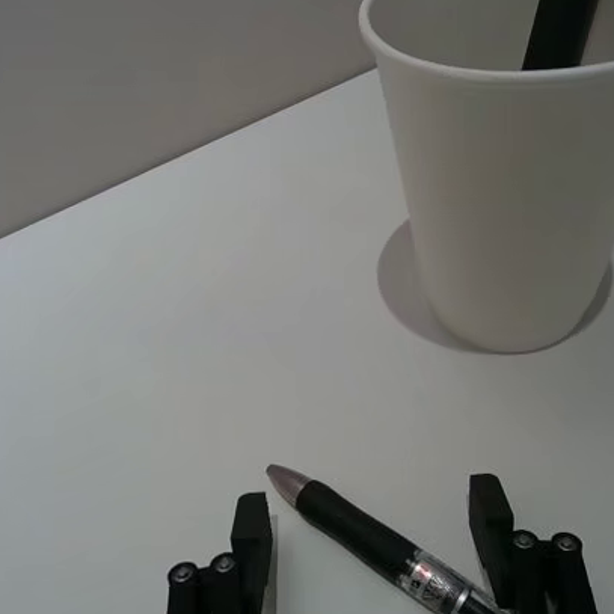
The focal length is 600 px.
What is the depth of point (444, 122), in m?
0.141
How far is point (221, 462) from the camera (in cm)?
20.9
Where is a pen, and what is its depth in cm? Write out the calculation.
Location: (353, 524)
Endpoints: (375, 570), (400, 534)
Apparent span = sqrt((400 - 375)^2 + (570 - 534)^2) = 44 px
Real span ≈ 1.2 cm
Distance from the camera = focal length * real span / apparent span = 600 * 1.2 / 44 = 16.4 cm
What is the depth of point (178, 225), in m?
0.297
